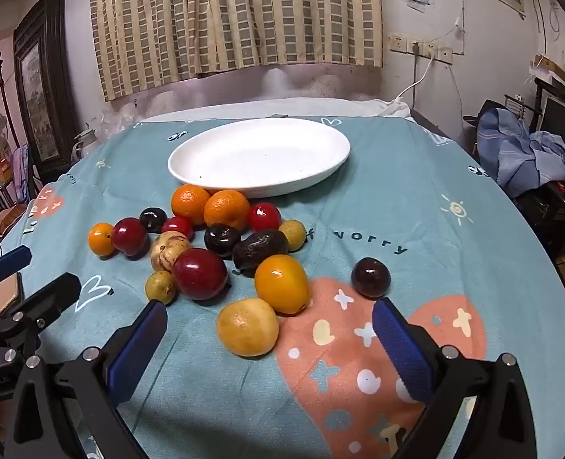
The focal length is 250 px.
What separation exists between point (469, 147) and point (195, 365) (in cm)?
151.4

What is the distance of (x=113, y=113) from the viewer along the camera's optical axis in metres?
1.071

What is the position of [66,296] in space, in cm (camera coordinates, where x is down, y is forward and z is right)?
(3.7, 9.2, -11.9)

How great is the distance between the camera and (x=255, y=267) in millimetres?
181

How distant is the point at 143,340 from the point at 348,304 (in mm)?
137

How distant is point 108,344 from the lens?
62 millimetres

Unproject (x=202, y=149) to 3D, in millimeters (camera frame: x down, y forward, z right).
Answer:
(-133, 378, -133)

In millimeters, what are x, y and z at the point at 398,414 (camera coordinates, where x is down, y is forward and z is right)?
(104, 97, 67)

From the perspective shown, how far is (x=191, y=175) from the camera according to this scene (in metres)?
0.322

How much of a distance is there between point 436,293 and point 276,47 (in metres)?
1.081

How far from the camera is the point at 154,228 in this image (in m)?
0.235

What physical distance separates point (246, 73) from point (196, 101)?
1.015 ft

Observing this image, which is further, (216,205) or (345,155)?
(345,155)

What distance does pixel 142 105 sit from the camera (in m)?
1.109

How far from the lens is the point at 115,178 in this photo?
366 mm

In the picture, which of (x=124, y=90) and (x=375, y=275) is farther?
(x=124, y=90)

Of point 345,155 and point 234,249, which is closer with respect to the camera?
point 234,249

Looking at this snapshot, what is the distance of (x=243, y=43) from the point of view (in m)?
0.799

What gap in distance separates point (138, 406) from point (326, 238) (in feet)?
0.665

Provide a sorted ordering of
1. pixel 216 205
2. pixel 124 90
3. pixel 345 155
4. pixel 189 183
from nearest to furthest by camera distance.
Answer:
pixel 216 205
pixel 189 183
pixel 345 155
pixel 124 90

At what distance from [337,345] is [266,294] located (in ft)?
0.190

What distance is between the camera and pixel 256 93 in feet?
3.481

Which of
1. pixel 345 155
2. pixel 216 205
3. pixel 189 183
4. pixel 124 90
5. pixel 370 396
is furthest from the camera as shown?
pixel 124 90
